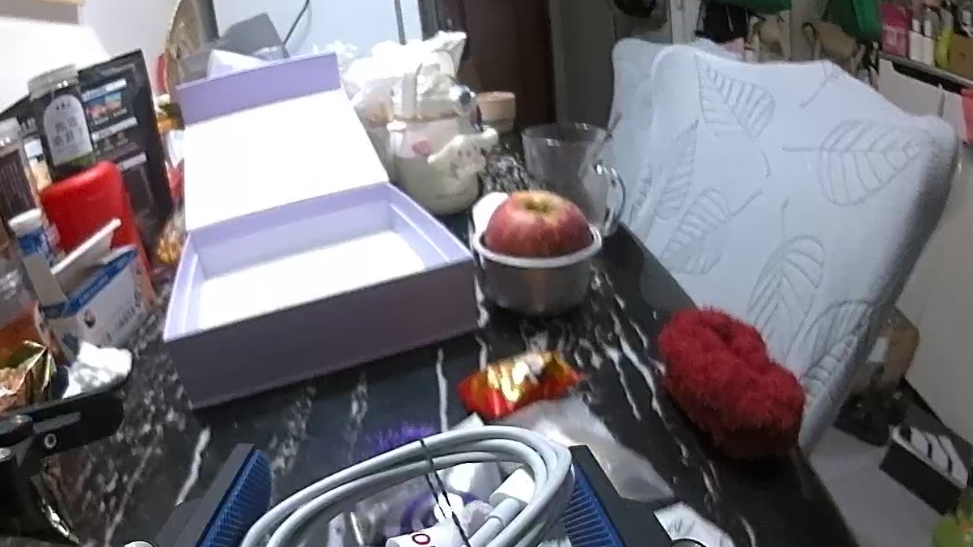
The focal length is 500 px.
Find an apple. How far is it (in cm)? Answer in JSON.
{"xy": [533, 222], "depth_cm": 32.9}
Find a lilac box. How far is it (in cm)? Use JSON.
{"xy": [308, 270], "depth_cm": 47.8}
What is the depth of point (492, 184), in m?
0.66
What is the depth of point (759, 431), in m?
0.20
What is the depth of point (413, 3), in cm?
102.1
